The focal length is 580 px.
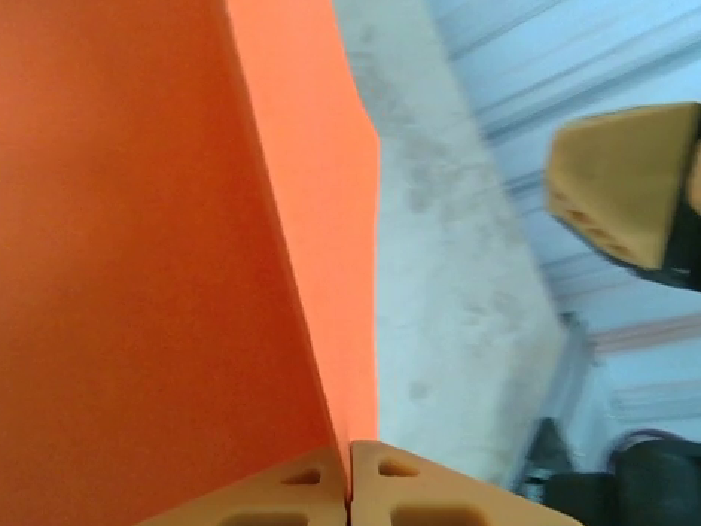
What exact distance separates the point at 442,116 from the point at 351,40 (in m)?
0.14

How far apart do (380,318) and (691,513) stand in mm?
247

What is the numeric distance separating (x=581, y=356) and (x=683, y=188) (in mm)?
549

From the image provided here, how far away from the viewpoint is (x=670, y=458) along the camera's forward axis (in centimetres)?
42.2

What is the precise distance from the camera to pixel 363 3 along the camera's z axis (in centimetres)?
51.9

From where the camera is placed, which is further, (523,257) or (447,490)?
(523,257)

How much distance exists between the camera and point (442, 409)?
441 millimetres

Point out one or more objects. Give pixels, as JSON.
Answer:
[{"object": "orange paper", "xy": [95, 200]}]

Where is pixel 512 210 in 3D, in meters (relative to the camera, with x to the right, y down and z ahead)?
(0.187, -0.060, 0.673)

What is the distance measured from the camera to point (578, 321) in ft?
2.40

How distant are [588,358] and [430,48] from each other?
0.42 meters

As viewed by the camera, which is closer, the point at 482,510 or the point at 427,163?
the point at 482,510

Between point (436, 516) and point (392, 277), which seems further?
point (392, 277)

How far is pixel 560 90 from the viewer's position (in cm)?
64.4

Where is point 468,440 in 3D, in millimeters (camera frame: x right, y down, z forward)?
(92, 139, 459)

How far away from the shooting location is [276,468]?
3.22 inches

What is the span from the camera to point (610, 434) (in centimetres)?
72.3

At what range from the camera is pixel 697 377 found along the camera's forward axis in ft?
2.30
